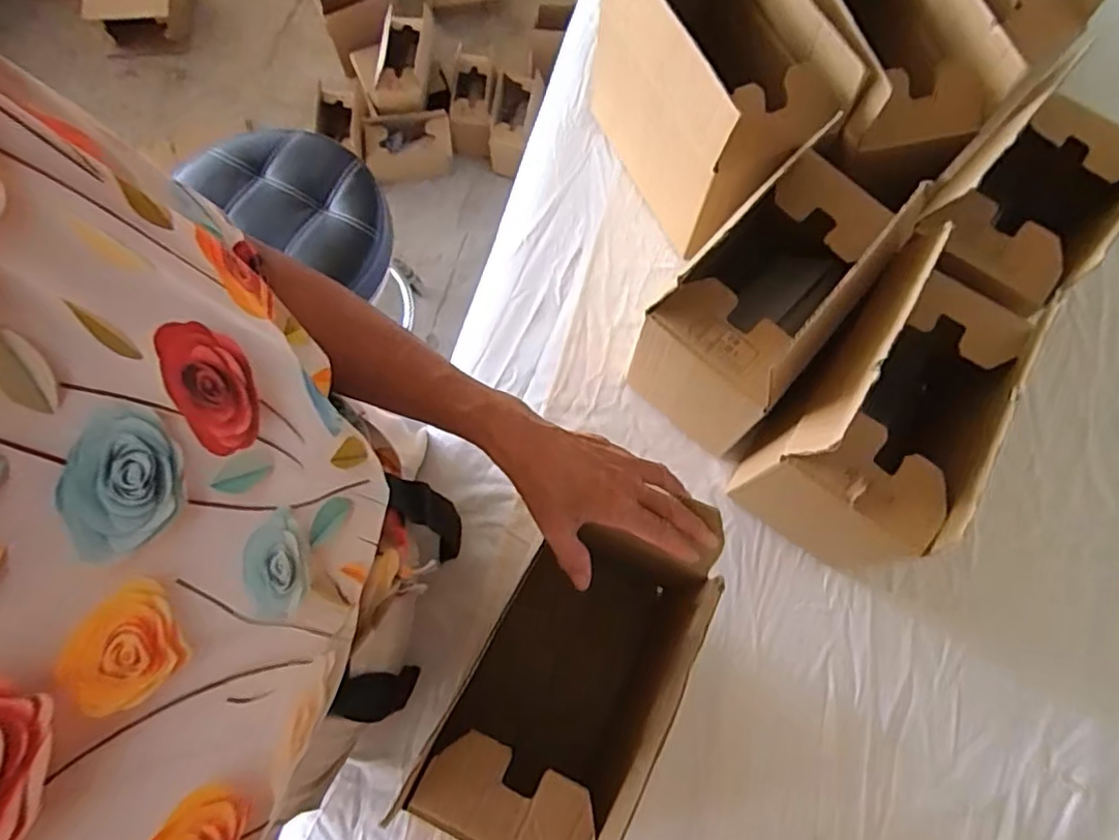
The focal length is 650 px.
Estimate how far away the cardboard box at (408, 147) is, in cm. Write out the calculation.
Edges: (363, 147), (452, 147)
True span ≈ 19.5 cm
Span in the image = 452 − 363 = 89 px
Depth = focal length × true span ÷ span in the image = 650 × 19.5 ÷ 89 = 142.4 cm
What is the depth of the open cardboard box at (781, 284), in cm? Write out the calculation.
Edges: (927, 180), (706, 451)
True span ≈ 33.5 cm
Span in the image = √((927 − 706)² + (451 − 180)²) = 350 px
Depth = focal length × true span ÷ span in the image = 650 × 33.5 ÷ 350 = 62.2 cm
